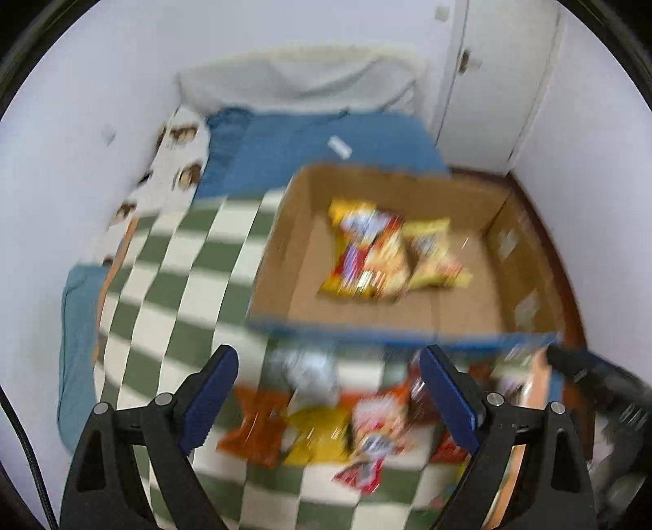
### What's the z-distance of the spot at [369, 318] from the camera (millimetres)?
about 320 mm

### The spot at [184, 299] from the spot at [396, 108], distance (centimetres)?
about 157.8 cm

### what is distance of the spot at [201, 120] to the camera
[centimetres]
about 110.0 cm

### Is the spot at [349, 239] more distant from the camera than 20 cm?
yes

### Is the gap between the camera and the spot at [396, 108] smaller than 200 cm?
yes

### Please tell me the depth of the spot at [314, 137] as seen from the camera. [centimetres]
about 113.9 cm

